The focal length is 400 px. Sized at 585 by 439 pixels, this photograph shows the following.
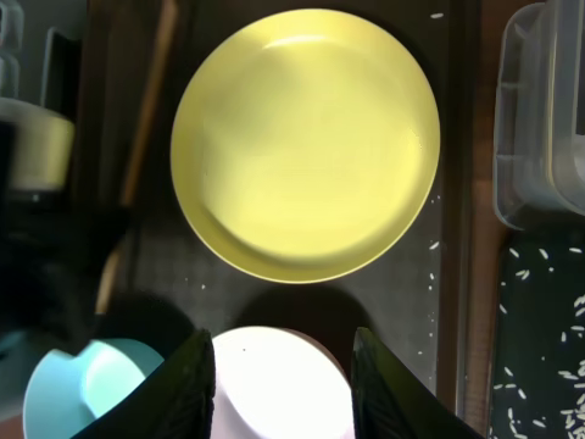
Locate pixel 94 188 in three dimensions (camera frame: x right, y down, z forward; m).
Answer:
(-0.167, -0.026, 0.326)

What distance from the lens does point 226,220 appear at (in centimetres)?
29.4

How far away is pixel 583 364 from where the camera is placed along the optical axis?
0.235m

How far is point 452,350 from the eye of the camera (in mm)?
253

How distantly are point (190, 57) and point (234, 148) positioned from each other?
0.278ft

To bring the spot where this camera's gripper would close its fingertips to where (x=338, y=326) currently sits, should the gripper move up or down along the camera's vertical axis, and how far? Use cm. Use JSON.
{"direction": "down", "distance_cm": 3.8}

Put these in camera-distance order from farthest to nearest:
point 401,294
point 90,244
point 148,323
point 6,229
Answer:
point 148,323 → point 401,294 → point 90,244 → point 6,229

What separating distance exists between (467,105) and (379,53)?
0.066 m

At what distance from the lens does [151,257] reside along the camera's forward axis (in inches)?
12.23

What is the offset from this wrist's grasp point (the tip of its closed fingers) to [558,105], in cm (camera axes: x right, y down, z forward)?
(10.6, -7.8, 6.0)

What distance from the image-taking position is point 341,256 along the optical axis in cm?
27.0

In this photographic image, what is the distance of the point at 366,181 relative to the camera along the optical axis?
270 mm

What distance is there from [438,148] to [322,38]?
0.112m

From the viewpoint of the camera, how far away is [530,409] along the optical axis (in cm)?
24.1

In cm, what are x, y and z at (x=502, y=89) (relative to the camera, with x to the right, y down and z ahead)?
(13.1, -8.1, 25.0)

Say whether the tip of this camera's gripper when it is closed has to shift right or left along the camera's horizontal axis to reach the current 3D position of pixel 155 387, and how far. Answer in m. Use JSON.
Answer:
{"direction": "left", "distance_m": 0.019}

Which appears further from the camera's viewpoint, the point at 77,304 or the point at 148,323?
the point at 148,323

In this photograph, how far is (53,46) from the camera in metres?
0.313

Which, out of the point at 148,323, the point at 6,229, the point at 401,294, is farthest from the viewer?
the point at 148,323

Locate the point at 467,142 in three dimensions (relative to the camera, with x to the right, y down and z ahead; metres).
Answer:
(0.111, -0.049, 0.255)

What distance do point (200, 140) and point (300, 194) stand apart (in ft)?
0.293

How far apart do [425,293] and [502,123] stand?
0.382 ft

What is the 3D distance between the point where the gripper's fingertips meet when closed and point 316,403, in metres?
0.192

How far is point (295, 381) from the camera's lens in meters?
0.268

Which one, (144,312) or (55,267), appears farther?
(144,312)

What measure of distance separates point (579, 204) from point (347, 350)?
16.7cm

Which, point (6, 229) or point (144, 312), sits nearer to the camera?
point (6, 229)
